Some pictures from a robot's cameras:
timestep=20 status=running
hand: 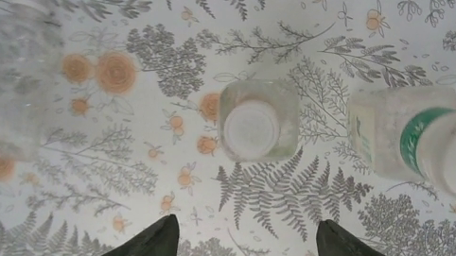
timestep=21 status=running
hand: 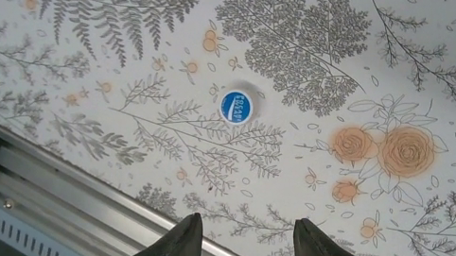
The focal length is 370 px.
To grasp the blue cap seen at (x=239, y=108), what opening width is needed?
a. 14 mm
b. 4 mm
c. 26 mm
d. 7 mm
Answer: c. 26 mm
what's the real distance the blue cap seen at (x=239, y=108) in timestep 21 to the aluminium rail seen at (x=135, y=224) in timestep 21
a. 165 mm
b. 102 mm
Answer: a. 165 mm
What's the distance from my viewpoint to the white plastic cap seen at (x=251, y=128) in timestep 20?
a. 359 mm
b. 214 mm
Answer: b. 214 mm
